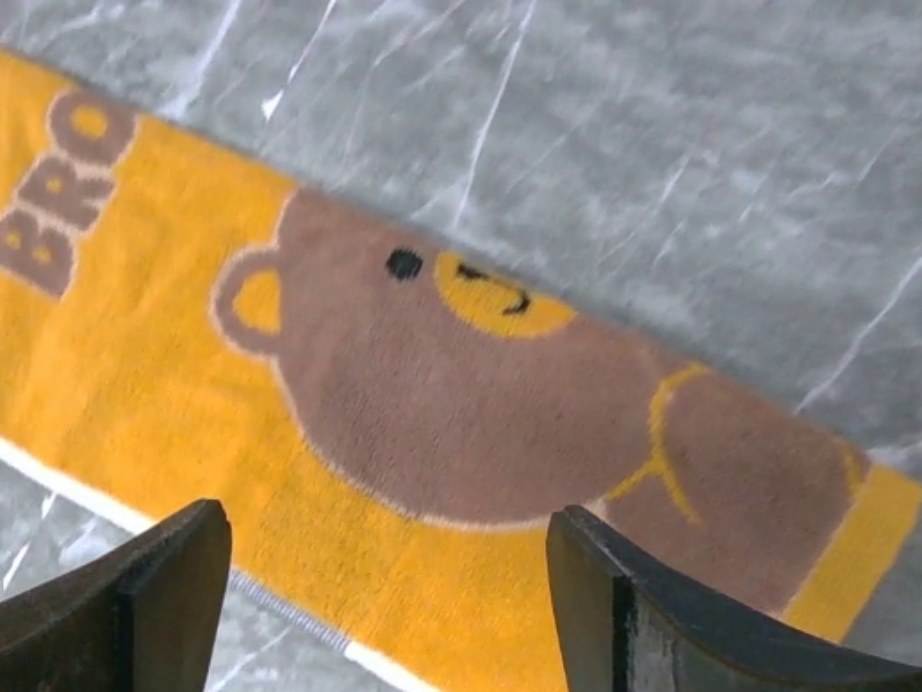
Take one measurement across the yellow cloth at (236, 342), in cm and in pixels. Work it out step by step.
Actual size: about 12.1 cm
Edges: (145, 512), (317, 195)
Size in the image = sqrt((317 - 145)^2 + (512 - 195)^2) = 361 px
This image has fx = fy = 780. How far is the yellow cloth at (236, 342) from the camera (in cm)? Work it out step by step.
Depth = focal length * actual size / size in the image = 780 * 12.1 / 361 = 26.1 cm
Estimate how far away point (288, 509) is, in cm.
25.1
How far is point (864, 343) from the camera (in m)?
0.231
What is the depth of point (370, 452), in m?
0.250
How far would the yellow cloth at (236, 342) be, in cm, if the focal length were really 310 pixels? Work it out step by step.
Depth = focal length * actual size / size in the image = 310 * 12.1 / 361 = 10.4 cm
